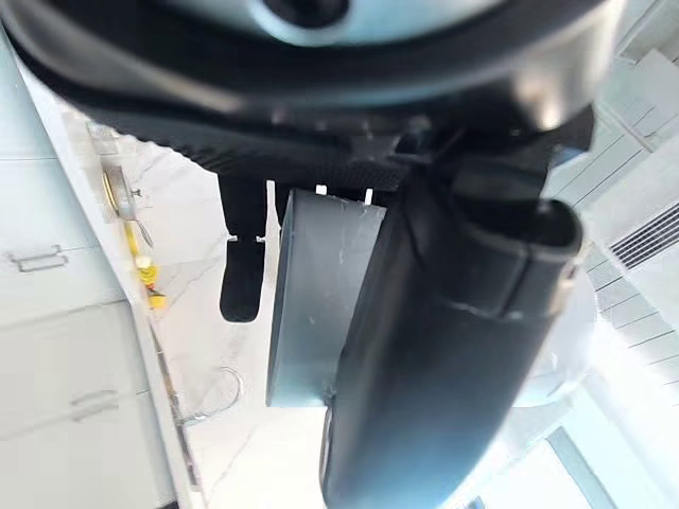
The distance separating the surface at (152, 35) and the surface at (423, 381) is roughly 6.7cm.
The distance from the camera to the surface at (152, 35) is 4.1cm.
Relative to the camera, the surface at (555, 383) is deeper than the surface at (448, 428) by 4.3cm.
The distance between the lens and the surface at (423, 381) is 5.9cm.
